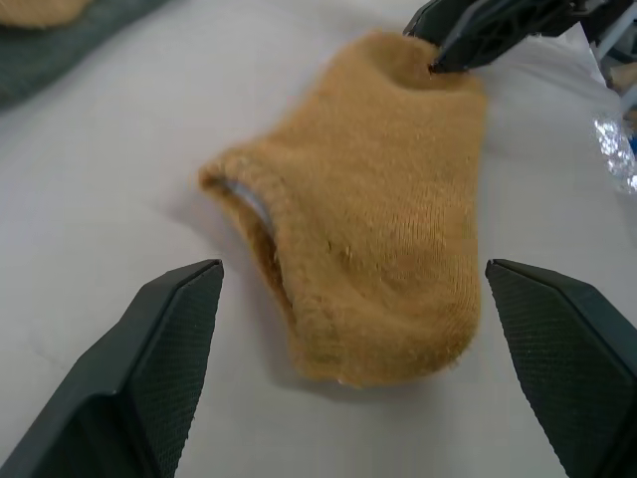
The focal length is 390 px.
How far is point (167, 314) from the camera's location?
0.069 metres

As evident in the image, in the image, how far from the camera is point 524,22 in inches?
7.20

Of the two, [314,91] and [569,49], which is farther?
[569,49]

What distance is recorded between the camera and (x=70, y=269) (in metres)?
0.117

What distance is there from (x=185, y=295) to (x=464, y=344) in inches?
3.00

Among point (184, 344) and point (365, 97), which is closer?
point (184, 344)

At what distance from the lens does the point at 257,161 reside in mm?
126

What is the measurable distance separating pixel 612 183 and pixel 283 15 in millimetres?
211

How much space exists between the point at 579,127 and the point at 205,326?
0.809 ft

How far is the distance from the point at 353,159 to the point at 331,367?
0.078 metres

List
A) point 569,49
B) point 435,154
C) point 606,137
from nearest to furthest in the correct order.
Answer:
point 435,154, point 606,137, point 569,49

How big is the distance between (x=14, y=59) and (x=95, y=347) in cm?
14.2

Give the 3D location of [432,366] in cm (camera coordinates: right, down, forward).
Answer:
(3.0, 3.4, 10.5)

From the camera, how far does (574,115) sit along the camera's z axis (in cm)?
24.0

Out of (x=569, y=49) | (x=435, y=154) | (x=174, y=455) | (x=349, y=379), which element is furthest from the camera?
(x=569, y=49)

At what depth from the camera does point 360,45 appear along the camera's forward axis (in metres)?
0.187

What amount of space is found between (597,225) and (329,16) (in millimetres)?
196

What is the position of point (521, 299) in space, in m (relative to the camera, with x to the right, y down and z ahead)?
(0.045, 0.013, 0.087)

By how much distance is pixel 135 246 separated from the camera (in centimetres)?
12.6

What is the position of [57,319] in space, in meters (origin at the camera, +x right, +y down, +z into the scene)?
(-0.073, 0.022, 0.108)

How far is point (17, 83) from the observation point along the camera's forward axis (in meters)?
0.144

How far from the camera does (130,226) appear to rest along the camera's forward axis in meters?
0.130

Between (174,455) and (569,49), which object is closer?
(174,455)
